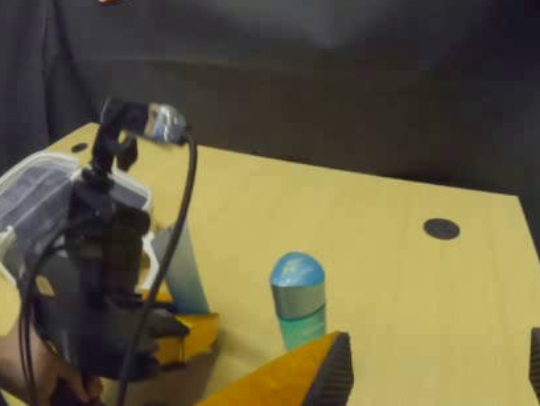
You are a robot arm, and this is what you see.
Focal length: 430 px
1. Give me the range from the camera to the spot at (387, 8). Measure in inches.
The spot at (387, 8) appears at a camera distance of 24.4 inches.
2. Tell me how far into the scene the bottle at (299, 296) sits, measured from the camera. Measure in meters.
The camera is separated from the bottle at (299, 296) by 0.298 meters.
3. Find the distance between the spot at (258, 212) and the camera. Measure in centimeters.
The z-distance from the camera to the spot at (258, 212) is 67.5 centimeters.
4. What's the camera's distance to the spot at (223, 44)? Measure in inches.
The range from the camera to the spot at (223, 44) is 31.1 inches.
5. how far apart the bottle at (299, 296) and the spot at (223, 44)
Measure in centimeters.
The distance from the bottle at (299, 296) to the spot at (223, 44) is 65.2 centimeters.
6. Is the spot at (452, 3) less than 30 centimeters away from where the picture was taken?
no
